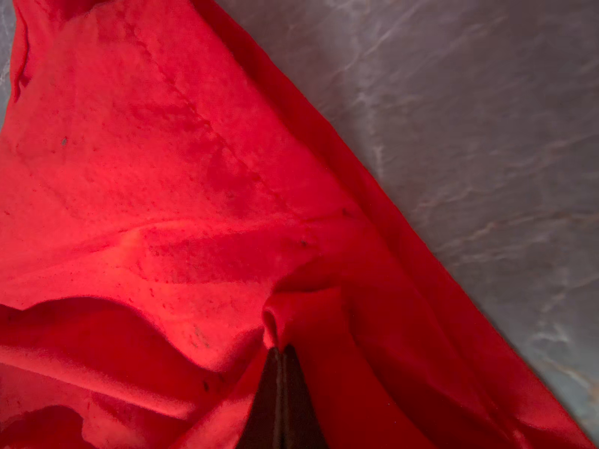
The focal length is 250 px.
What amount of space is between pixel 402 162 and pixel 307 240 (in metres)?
0.04

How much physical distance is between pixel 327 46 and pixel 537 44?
0.188ft

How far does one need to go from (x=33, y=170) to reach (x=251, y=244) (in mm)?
87

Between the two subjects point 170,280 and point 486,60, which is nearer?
point 486,60

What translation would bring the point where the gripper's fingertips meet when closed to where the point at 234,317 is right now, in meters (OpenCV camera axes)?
(-0.019, -0.010, 0.014)

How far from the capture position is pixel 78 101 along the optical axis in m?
0.08

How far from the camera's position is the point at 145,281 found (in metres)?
0.11

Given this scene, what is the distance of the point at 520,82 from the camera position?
0.246ft

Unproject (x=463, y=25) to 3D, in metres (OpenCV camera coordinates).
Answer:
(0.047, -0.054, 0.076)

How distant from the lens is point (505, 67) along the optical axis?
7.5 cm

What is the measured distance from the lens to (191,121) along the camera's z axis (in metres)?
0.08

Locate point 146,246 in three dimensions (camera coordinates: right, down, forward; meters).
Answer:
(-0.063, 0.009, 0.099)

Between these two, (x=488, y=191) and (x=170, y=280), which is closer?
(x=488, y=191)

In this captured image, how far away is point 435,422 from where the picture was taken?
9.2 cm

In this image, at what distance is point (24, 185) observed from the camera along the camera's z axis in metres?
0.09

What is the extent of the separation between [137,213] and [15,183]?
59mm

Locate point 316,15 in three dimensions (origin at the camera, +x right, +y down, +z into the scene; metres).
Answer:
(0.006, -0.067, 0.086)

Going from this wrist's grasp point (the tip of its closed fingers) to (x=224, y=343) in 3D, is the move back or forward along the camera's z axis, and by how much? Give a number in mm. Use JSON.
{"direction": "forward", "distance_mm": 20}

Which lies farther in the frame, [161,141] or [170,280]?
[170,280]

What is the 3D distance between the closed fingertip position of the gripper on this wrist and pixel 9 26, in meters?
0.24

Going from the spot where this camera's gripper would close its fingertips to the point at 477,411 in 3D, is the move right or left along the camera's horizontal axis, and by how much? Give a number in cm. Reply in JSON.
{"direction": "right", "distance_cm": 6.7}

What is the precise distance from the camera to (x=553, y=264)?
0.267 ft

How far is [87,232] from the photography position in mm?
92

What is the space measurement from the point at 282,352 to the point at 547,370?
0.08m

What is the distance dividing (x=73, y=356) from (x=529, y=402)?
19.6 cm
